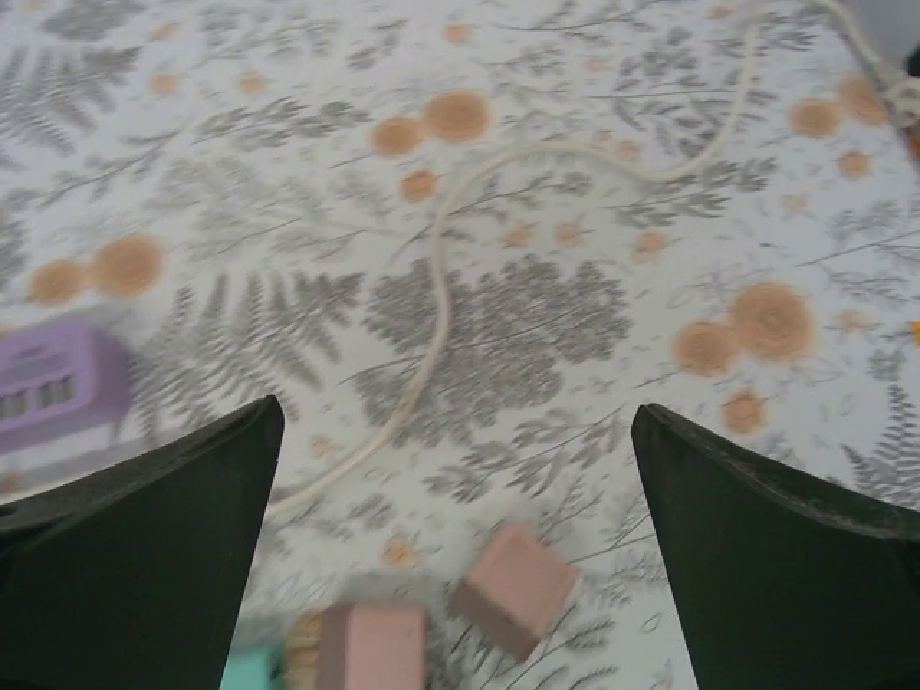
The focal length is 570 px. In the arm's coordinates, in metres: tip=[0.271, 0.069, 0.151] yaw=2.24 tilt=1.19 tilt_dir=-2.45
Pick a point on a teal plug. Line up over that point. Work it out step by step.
Teal plug: pixel (253, 669)
Going straight down, the gripper lands at: (473, 471)
Offset right in the image ≈ -0.093 m
Offset up in the image ≈ -0.085 m
Image right, in the arm's axes = (cos(yaw), sin(yaw)) = (cos(2.24), sin(2.24)) = (-0.620, 0.784)
Image up, in the arm's axes = (-sin(yaw), cos(yaw)) = (-0.784, -0.620)
Move = offset right × image right + offset up × image up = -0.093 × (-0.620, 0.784) + (-0.085) × (-0.784, -0.620) = (0.124, -0.020) m
Goal = tip + move = (0.271, 0.069) + (0.124, -0.020) = (0.395, 0.049) m
Length of the move = √(0.124² + (-0.020)²) = 0.126 m
Lined up before moving (within 0.02 m)? 0.126 ≥ 0.02, so no
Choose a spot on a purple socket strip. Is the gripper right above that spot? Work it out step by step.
Purple socket strip: pixel (65, 384)
Going straight down, the gripper lands at: (473, 471)
Offset right in the image ≈ -0.198 m
Offset up in the image ≈ 0.038 m
Image right, in the arm's axes = (cos(yaw), sin(yaw)) = (cos(2.24), sin(2.24)) = (-0.620, 0.784)
Image up, in the arm's axes = (-sin(yaw), cos(yaw)) = (-0.784, -0.620)
Move = offset right × image right + offset up × image up = -0.198 × (-0.620, 0.784) + 0.038 × (-0.784, -0.620) = (0.093, -0.179) m
Goal = tip + move = (0.271, 0.069) + (0.093, -0.179) = (0.364, -0.110) m
Length of the move = √(0.093² + (-0.179)²) = 0.202 m
Lined up (within 0.02 m)? 0.202 ≥ 0.02, so no
